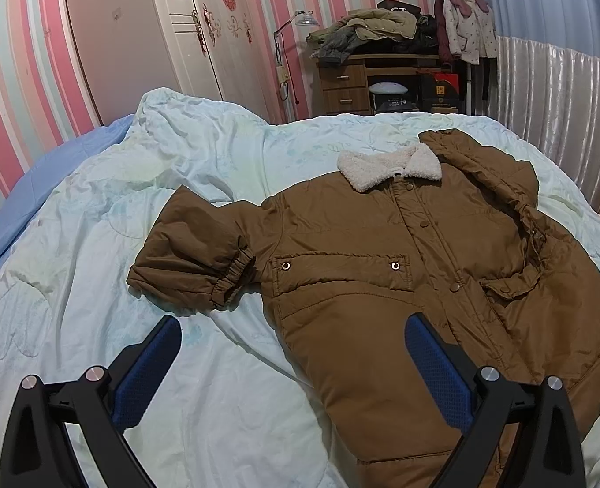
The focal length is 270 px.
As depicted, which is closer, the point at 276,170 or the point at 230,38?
the point at 276,170

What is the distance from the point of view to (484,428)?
4.4 cm

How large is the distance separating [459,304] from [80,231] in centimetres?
63.5

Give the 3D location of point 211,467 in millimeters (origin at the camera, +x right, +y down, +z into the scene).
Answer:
(-88, 233, 198)

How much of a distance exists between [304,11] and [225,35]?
29.57 inches

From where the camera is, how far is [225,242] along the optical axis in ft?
1.203

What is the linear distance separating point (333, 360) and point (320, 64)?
2.027m

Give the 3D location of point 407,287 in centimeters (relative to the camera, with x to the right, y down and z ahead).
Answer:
(13.2, 5.3, 31.3)

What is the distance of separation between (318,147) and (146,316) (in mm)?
644

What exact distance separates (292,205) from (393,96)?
1.800 meters

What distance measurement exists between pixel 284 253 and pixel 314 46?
2124 mm

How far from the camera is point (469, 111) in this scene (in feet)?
5.806

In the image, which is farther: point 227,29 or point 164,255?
point 227,29

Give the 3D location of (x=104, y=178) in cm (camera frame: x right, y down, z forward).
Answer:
(-48.1, -16.3, 52.7)

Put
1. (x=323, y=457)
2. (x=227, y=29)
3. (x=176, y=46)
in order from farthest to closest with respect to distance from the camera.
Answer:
(x=227, y=29) → (x=176, y=46) → (x=323, y=457)

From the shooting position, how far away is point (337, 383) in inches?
8.87

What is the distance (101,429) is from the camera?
4.2cm

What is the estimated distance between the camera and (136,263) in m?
0.355

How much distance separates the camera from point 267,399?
10.30 inches

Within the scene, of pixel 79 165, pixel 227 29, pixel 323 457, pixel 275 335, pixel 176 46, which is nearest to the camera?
pixel 323 457

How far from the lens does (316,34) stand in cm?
168.5

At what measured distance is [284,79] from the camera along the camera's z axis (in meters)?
2.017

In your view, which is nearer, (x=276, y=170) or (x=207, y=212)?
(x=207, y=212)
